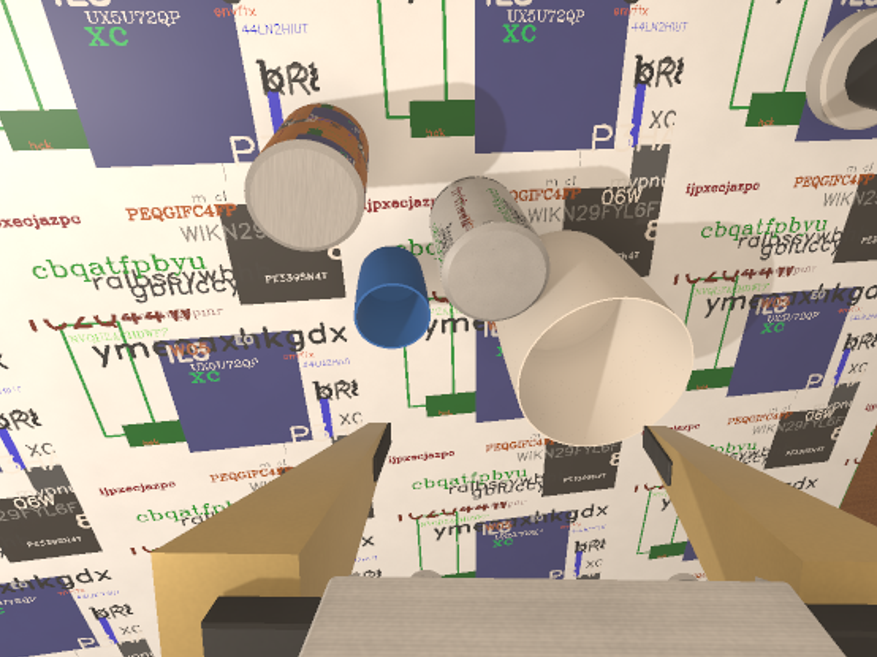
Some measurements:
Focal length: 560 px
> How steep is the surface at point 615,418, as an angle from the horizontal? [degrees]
90 deg
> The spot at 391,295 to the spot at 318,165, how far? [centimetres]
19.1 cm
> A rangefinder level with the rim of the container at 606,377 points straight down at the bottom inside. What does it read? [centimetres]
12.6 cm
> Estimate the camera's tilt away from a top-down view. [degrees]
32 deg
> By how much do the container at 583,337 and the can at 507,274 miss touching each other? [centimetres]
0.7 cm
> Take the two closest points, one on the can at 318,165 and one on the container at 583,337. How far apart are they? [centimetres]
13.8 cm
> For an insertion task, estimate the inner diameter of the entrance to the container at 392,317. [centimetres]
5.3 cm
